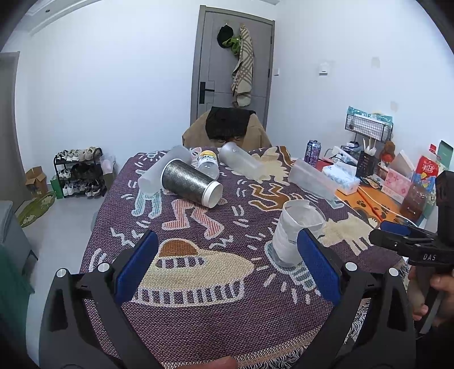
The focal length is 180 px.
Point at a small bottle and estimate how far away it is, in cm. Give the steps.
Position in the image: (208, 165)
Edge pixels: (198, 163), (218, 165)
Apparent span = sqrt((218 - 198)^2 + (165 - 163)^2) = 20 px
True span: about 5.8 cm
Depth = focal length * true span / apparent span = 180 * 5.8 / 20 = 52.2 cm
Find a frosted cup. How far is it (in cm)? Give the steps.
Position in the image: (232, 155)
Edge pixels: (221, 147), (260, 176)
Apparent span = sqrt((260 - 221)^2 + (176 - 147)^2) = 49 px
True span: about 16.6 cm
Depth = focal length * true span / apparent span = 180 * 16.6 / 49 = 61.0 cm
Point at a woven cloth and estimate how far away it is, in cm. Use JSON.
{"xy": [213, 295], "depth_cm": 21.3}
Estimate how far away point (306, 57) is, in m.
1.141
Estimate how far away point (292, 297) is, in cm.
20.9
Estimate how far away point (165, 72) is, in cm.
142.8
